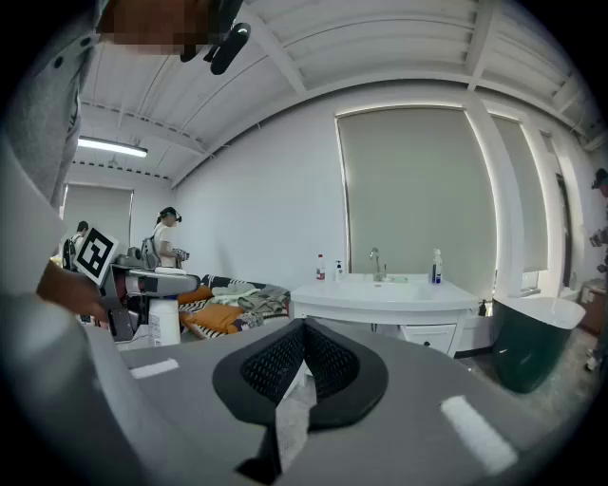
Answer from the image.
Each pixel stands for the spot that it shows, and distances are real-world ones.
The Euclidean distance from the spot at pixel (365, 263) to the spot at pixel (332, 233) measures 0.43 m.
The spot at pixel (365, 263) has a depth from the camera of 1.29 m.
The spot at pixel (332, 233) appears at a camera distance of 1.22 m.
